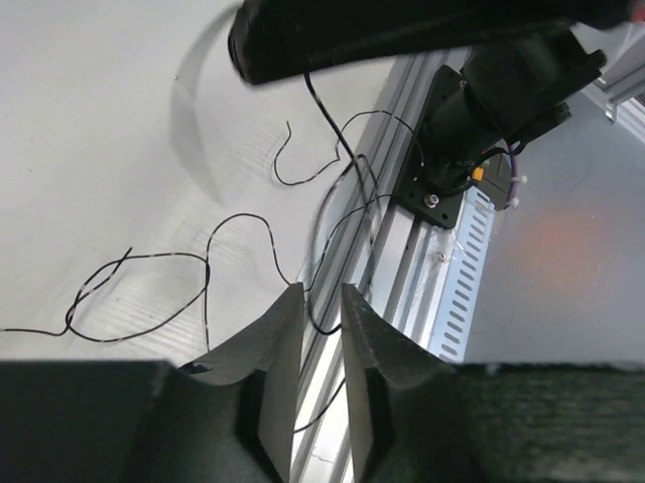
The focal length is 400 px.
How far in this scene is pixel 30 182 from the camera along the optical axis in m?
0.250

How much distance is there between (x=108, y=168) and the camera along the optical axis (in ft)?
0.895

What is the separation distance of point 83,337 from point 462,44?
252 mm

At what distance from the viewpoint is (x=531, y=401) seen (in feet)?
0.103

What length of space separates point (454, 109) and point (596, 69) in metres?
0.109

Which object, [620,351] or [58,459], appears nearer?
[58,459]

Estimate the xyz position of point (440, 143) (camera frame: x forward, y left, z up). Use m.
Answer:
(0.379, -0.112, 0.100)

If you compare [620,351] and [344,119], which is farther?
[620,351]

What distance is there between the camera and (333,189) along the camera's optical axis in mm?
348

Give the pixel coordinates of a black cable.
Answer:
(317, 216)

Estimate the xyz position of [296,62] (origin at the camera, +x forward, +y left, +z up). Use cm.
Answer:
(9.8, 0.7, 4.6)

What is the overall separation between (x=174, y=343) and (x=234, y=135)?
0.169m

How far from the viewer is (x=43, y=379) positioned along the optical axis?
1.30 inches

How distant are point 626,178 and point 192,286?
611 millimetres

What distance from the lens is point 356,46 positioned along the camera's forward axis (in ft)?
0.321

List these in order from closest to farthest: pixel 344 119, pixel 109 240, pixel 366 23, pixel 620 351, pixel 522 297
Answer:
pixel 366 23 < pixel 109 240 < pixel 344 119 < pixel 522 297 < pixel 620 351

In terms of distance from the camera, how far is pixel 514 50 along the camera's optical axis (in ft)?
0.973

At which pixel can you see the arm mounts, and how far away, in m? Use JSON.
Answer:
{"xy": [473, 121], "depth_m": 0.342}

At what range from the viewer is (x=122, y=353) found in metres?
0.244
